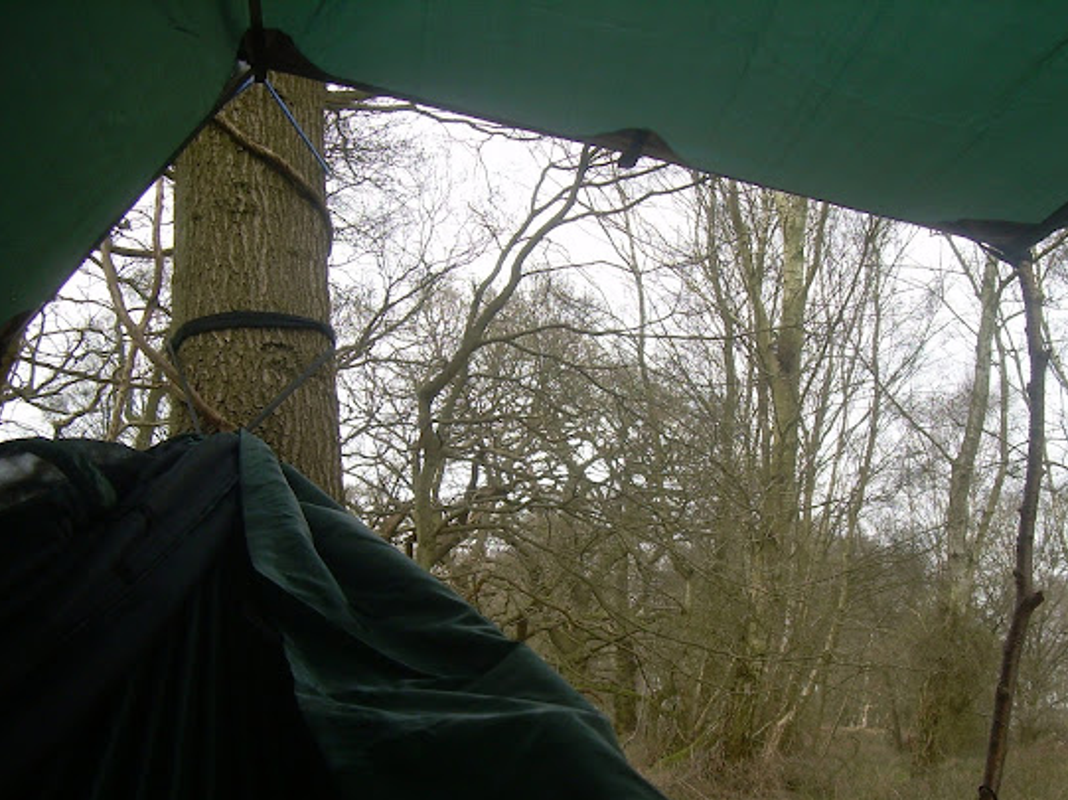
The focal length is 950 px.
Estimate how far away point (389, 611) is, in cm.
131.0
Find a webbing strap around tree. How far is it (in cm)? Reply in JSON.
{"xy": [251, 324], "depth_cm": 216.1}
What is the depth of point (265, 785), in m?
1.18
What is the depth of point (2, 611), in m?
1.17
